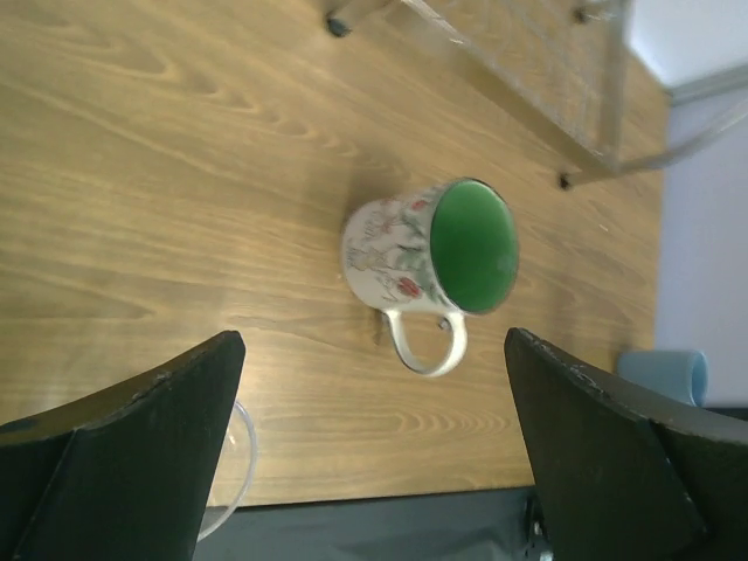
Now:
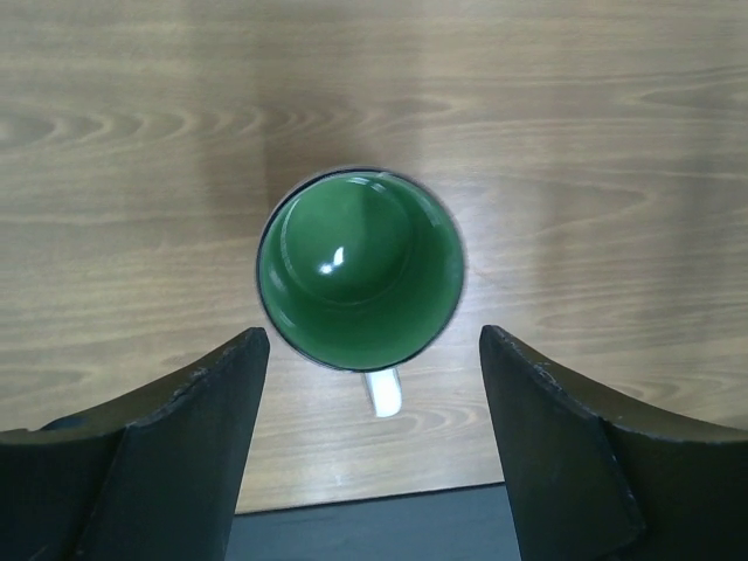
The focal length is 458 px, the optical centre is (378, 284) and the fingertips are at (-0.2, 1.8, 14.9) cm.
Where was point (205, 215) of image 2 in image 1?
[300, 202]
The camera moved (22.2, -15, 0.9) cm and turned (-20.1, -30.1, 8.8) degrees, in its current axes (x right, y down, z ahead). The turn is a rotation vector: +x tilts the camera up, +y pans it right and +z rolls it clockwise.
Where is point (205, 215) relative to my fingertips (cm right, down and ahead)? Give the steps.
In image 1: (300, 202)
Lens distortion: small
Corrected for the turn = (300, 202) rotated by (20.1, 30.1, -8.8) degrees = (528, 0)
Parallax in x = 528 - 205 = 323 px
Pixels from centre = 528 - 378 = 150 px
Depth = (focal length · move right - pixels from centre · move ahead) / parallax = (458 · 22.2 - 150 · 0.9) / 323 = (10167.6 - 135) / 323 = 10032.6 / 323 = 31.1 cm
Right of the camera = (x - centre x) · depth / focal length = (205 - 378) · 31.1 / 458 = -11.7 cm
Down from the camera = (y - centre y) · depth / focal length = (215 - 284) · 31.1 / 458 = -4.7 cm
From the fingertips = (right, down, depth) - fingertips = (-11.7, -4.7, 31.1) - (-0.2, 1.8, 14.9) = (-11.5, -6.5, 16.2) cm
Would closing now pinch that exact spot? no
